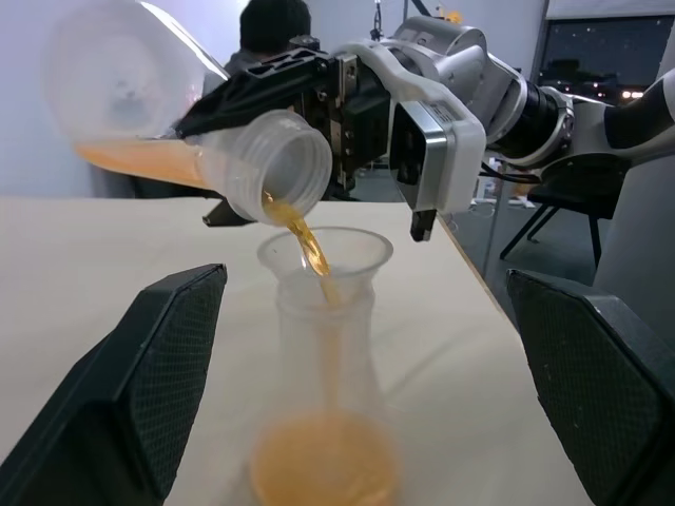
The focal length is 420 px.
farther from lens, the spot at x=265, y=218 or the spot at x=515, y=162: the spot at x=515, y=162
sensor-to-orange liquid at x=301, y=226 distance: 7.5 inches
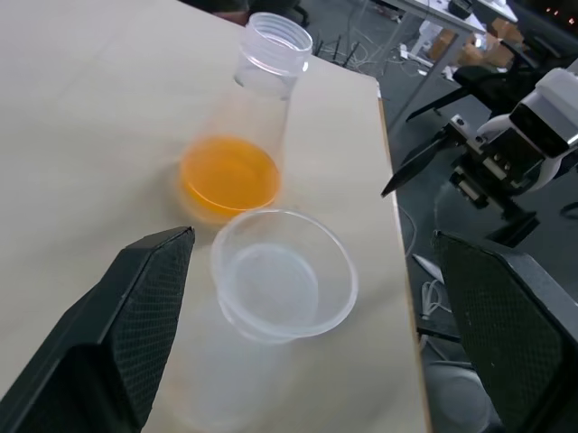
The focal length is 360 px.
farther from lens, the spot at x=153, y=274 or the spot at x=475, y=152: the spot at x=475, y=152
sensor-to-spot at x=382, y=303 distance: 12.9 inches
